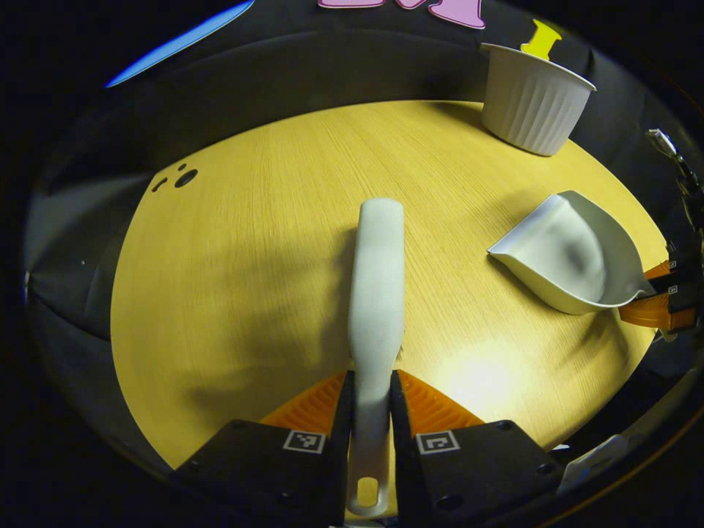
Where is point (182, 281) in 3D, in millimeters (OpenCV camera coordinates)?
(-199, 21, 221)

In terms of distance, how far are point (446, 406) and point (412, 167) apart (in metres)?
0.28

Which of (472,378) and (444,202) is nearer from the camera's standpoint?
(472,378)

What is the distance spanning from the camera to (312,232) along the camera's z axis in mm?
228

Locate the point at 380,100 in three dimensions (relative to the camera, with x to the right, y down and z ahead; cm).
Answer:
(5.3, -40.2, 38.9)

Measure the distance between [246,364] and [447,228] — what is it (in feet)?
0.77

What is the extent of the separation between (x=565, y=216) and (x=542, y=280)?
0.15m

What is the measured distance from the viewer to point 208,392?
0.16 m

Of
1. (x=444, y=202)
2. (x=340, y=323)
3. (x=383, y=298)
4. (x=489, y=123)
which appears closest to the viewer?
(x=383, y=298)

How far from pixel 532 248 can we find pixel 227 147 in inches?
20.56

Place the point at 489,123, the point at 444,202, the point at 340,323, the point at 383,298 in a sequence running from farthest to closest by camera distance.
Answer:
1. the point at 489,123
2. the point at 444,202
3. the point at 340,323
4. the point at 383,298

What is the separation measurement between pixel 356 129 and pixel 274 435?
41.4cm

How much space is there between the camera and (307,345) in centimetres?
17.4

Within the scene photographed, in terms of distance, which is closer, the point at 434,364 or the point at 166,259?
the point at 434,364

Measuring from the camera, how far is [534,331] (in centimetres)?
15.0

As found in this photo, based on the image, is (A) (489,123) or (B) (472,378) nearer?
(B) (472,378)

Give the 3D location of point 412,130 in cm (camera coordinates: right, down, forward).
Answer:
(9.3, -24.5, 31.0)

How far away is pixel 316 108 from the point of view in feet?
1.25

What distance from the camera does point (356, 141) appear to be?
30.1 centimetres

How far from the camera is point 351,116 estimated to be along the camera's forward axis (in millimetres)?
354

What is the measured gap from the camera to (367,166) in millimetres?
269

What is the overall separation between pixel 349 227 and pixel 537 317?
0.667 ft

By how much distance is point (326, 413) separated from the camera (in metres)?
0.09
